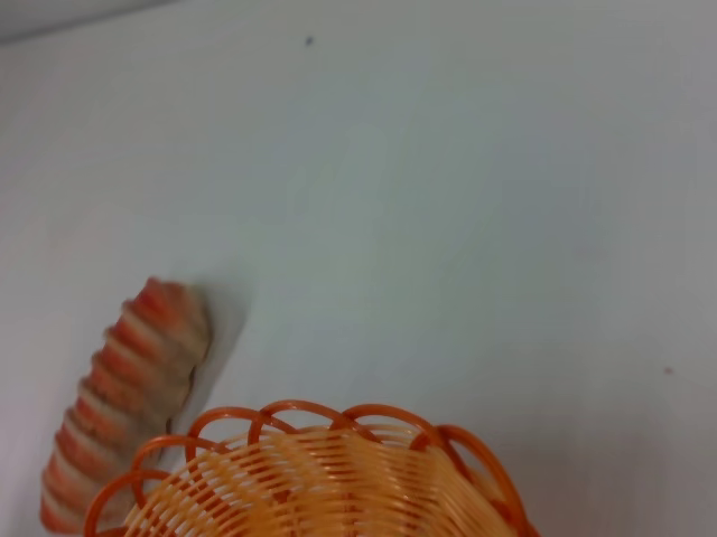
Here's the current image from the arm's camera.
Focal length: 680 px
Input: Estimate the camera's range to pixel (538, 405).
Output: Roughly 10.4 inches
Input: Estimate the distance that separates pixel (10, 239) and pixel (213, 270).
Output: Roughly 11.0 inches
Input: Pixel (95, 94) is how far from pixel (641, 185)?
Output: Roughly 19.1 inches
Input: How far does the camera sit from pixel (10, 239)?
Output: Roughly 23.2 inches
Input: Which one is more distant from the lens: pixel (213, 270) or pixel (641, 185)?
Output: Pixel (213, 270)
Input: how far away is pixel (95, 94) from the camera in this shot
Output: Roughly 23.3 inches
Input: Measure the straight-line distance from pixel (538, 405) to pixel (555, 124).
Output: Roughly 4.9 inches
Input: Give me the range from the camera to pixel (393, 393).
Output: Roughly 11.9 inches
